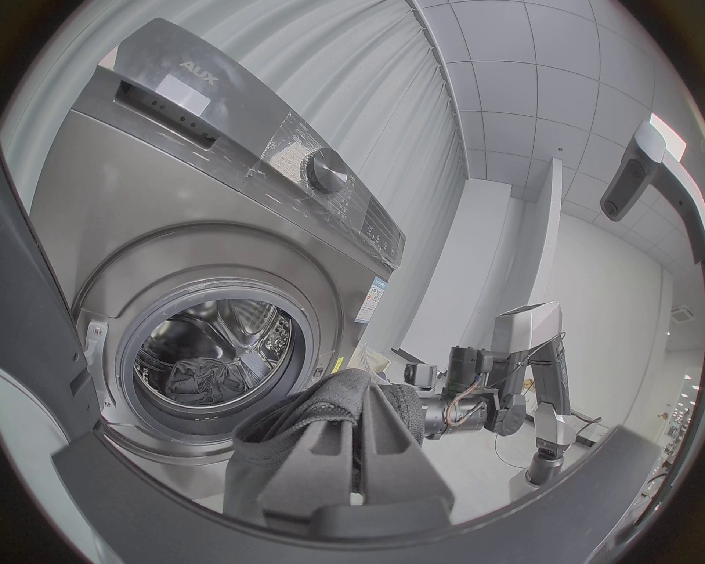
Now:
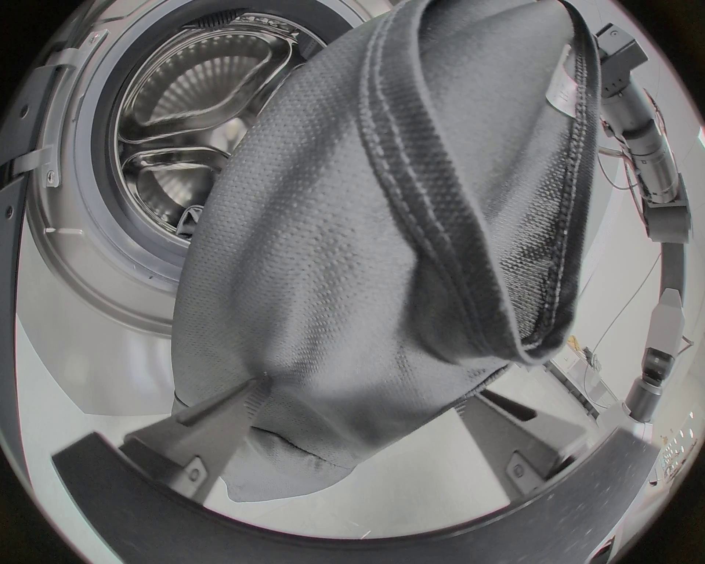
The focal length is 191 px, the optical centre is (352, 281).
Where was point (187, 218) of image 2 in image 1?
[175, 372]
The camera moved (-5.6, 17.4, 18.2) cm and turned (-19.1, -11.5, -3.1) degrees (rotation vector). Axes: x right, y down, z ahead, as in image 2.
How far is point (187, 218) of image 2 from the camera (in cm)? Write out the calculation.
In image 1: (175, 372)
Lens distortion: too large to triangulate
Depth by eye ≈ 25.7 cm
